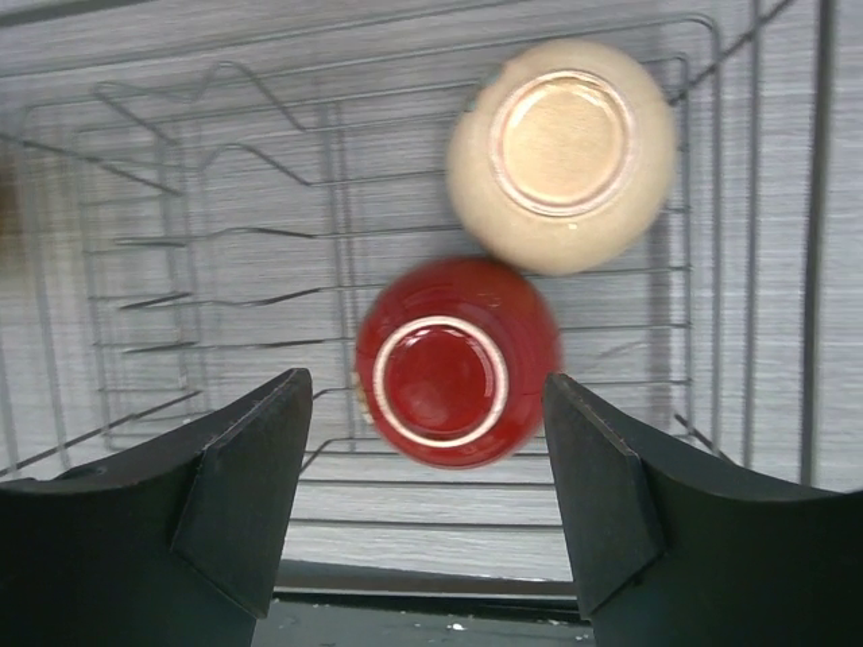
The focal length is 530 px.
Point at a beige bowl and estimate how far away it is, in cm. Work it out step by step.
Pixel: (561, 154)
Opposite edges: (480, 241), (648, 73)
Size in pixels = √((648 − 480)² + (241 − 73)²) = 238 px
Physical size ≈ 10.0 cm
Distance from the camera = focal length × physical size ÷ size in pixels = 530 × 10.0 ÷ 238 = 22.3 cm
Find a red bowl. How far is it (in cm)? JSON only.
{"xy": [456, 343], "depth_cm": 23.1}
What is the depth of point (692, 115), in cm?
28.2
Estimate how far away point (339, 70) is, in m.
0.31
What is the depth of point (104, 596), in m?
0.06
